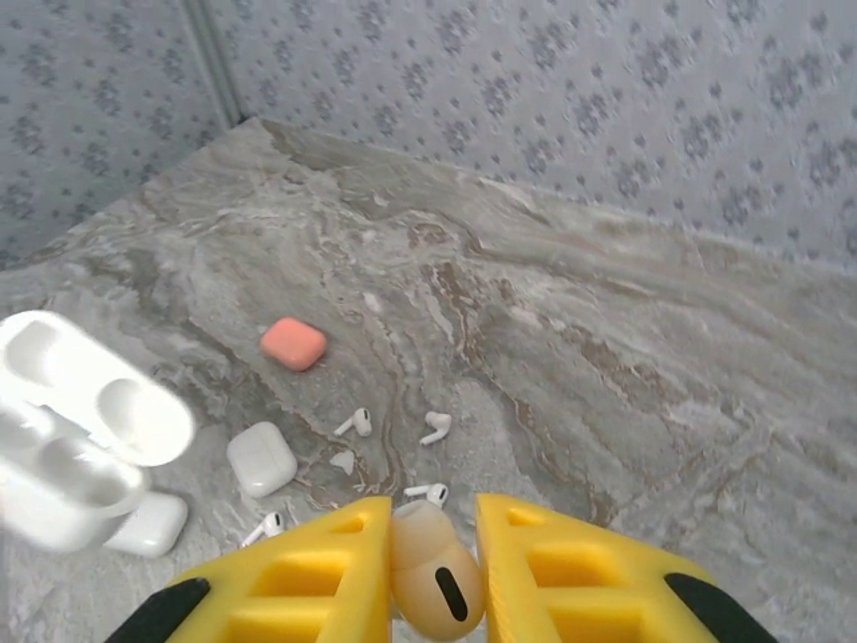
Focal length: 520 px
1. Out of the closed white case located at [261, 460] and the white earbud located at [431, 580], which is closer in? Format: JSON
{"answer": "white earbud"}
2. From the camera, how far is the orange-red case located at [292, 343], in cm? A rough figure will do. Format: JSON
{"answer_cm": 49}
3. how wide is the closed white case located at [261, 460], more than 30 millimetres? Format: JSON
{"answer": true}
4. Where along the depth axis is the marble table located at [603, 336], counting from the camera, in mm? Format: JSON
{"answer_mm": 488}
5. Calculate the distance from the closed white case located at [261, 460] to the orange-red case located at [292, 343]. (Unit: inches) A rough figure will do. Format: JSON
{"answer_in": 5}
